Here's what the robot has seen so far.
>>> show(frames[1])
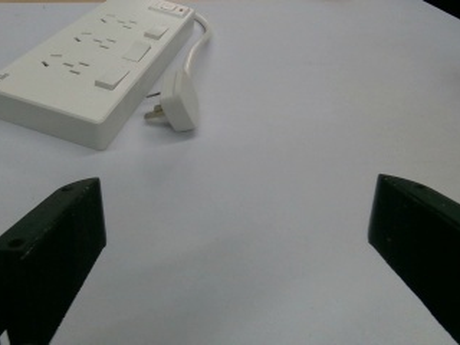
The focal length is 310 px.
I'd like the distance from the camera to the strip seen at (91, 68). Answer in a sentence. The strip seen at (91, 68) lies at roughly 22.4 cm from the camera.
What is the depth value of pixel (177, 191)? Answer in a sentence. The estimated depth of pixel (177, 191) from the camera is 19.7 cm.
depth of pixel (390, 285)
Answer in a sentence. Pixel (390, 285) is at a depth of 18.5 cm.
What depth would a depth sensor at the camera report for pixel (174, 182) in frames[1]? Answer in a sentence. Looking through the camera, pixel (174, 182) in frames[1] is about 20.2 cm away.
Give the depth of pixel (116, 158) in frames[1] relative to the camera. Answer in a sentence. The range from the camera to pixel (116, 158) in frames[1] is 20.4 cm.
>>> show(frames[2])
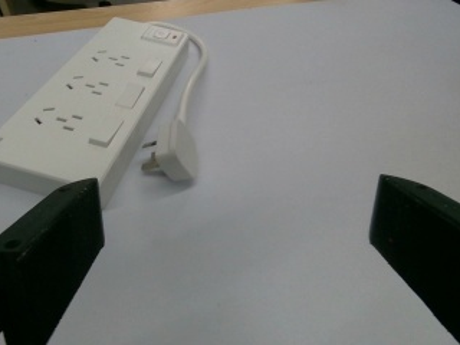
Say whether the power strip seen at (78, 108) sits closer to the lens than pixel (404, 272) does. no
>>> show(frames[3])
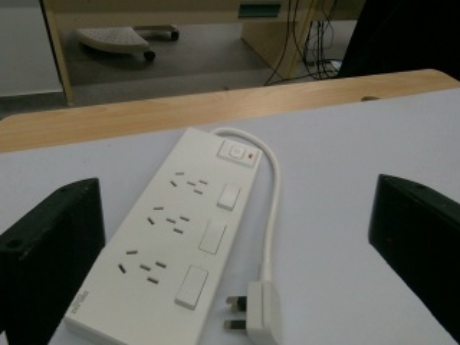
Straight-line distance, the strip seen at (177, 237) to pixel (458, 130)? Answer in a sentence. The real-world distance between the strip seen at (177, 237) and pixel (458, 130) is approximately 44.6 cm.
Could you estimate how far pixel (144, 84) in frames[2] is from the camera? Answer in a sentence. Along the camera's viewing axis, pixel (144, 84) in frames[2] is 26.0 cm out.
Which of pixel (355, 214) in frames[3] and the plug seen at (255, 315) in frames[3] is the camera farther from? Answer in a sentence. Seen from the camera, of pixel (355, 214) in frames[3] and the plug seen at (255, 315) in frames[3] the further one is pixel (355, 214) in frames[3].
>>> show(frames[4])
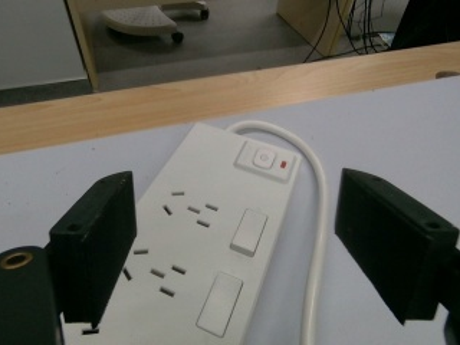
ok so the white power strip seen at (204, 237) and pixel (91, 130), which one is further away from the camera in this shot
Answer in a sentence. Of the pair the white power strip seen at (204, 237) and pixel (91, 130), the one farther out is pixel (91, 130).
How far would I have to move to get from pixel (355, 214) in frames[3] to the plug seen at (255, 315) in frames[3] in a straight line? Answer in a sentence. From pixel (355, 214) in frames[3] to the plug seen at (255, 315) in frames[3] it is 17.1 cm.
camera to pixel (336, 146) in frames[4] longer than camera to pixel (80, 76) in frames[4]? no
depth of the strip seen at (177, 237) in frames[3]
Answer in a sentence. The depth at the strip seen at (177, 237) in frames[3] is 23.7 cm.
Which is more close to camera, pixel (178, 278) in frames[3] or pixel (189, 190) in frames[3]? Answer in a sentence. Between pixel (178, 278) in frames[3] and pixel (189, 190) in frames[3], the one that comes first in depth is pixel (178, 278) in frames[3].
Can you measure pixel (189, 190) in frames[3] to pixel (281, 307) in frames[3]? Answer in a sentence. A string stretched from pixel (189, 190) in frames[3] to pixel (281, 307) in frames[3] would measure 11.9 cm.
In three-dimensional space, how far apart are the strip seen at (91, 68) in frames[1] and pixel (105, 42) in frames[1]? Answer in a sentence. Pixel (105, 42) in frames[1] lies at a distance from the strip seen at (91, 68) in frames[1] of about 4.3 cm.
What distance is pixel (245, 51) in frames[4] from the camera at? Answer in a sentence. The estimated depth of pixel (245, 51) in frames[4] from the camera is 162.2 cm.
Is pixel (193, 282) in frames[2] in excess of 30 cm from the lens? no
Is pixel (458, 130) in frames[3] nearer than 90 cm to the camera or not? yes
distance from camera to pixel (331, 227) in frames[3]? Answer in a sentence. The estimated depth of pixel (331, 227) in frames[3] from the camera is 30.4 cm.
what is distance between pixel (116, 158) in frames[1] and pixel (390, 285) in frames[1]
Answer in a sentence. The distance from pixel (116, 158) in frames[1] to pixel (390, 285) in frames[1] is 18.4 cm.
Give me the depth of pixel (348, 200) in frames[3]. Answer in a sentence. From where the picture was taken, pixel (348, 200) in frames[3] is about 33.3 cm away.
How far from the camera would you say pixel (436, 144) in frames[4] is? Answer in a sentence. The distance between the lens and pixel (436, 144) in frames[4] is 28.7 cm.
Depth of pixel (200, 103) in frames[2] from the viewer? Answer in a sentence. Pixel (200, 103) in frames[2] has a depth from the camera of 29.5 cm.
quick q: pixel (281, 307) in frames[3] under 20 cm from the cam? no
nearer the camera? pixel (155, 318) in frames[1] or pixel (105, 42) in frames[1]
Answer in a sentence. Comparing pixel (155, 318) in frames[1] and pixel (105, 42) in frames[1], the smaller distance from the camera belongs to pixel (155, 318) in frames[1].
